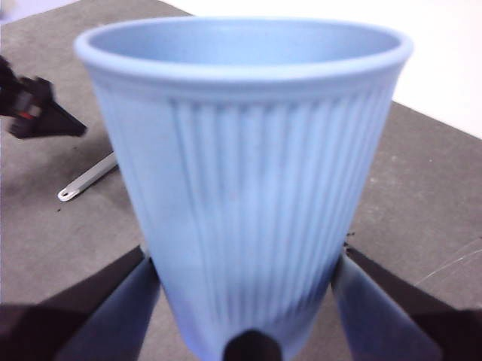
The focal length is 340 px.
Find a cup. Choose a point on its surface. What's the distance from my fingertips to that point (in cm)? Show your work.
Where the fingertips would meet: at (246, 244), depth ≈ 13.4 cm
Cup: at (241, 173), depth ≈ 6.3 cm
Ahead = object depth − fingertip depth = 6.3 − 13.4 = -7.1 cm
Right of the fingertips ≈ -0.1 cm
Down from the fingertips ≈ -2.7 cm
Distance = √(ahead² + right² + down²) = √((-7.1)² + (-0.1)² + (-2.7)²) = 7.6 cm
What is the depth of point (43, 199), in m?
0.472
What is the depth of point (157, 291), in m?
0.117
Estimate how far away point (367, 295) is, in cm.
9.5
